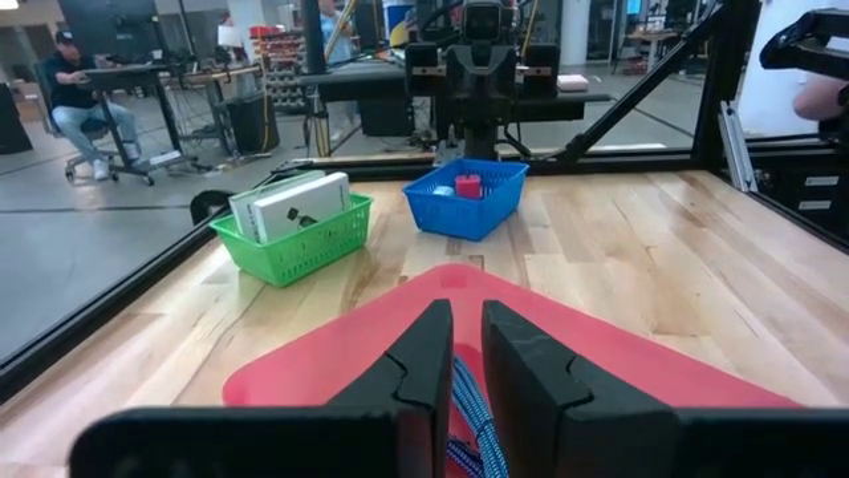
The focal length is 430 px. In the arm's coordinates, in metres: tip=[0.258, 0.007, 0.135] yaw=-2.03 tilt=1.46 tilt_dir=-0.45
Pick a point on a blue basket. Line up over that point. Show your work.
Blue basket: pixel (455, 217)
Spot straight below the gripper: below the picture
Gap right in the picture ≈ 0.012 m
Gap up in the picture ≈ 0.377 m
Picture right, in the arm's axes = (cos(yaw), sin(yaw)) = (cos(-2.03), sin(-2.03)) = (-0.443, -0.896)
Picture up, in the arm's axes = (-sin(yaw), cos(yaw)) = (0.896, -0.443)
Move = gap right × picture right + gap up × picture up = 0.012 × (-0.443, -0.896) + 0.377 × (0.896, -0.443) = (0.332, -0.178) m
Target = tip + move = (0.258, 0.007) + (0.332, -0.178) = (0.590, -0.171) m
Distance to move = √(0.332² + (-0.178)²) = 0.377 m
Lined up to begin with (within 0.02 m)? 0.377 ≥ 0.02, so no
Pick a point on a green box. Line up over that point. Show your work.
Green box: pixel (281, 260)
Spot straight below the gripper: below the picture
Gap right in the picture ≈ -0.168 m
Gap up in the picture ≈ 0.290 m
Picture right, in the arm's axes = (cos(yaw), sin(yaw)) = (cos(-2.03), sin(-2.03)) = (-0.443, -0.896)
Picture up, in the arm's axes = (-sin(yaw), cos(yaw)) = (0.896, -0.443)
Move = gap right × picture right + gap up × picture up = -0.168 × (-0.443, -0.896) + 0.290 × (0.896, -0.443) = (0.334, 0.022) m
Target = tip + move = (0.258, 0.007) + (0.334, 0.022) = (0.592, 0.029) m
Distance to move = √(0.334² + 0.022²) = 0.335 m
Lined up to begin with (within 0.02 m)? 0.335 ≥ 0.02, so no
